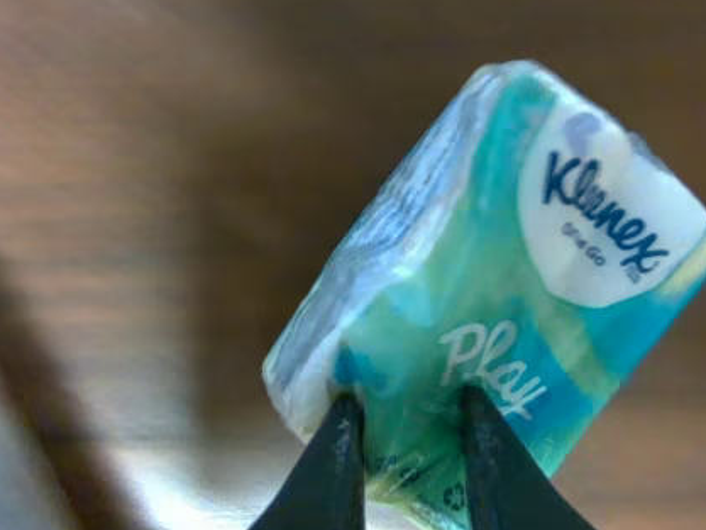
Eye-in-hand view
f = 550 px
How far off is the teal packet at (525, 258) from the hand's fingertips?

1.5 inches

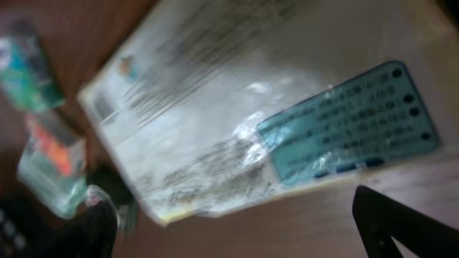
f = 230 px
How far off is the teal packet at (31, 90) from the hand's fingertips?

9.8 inches

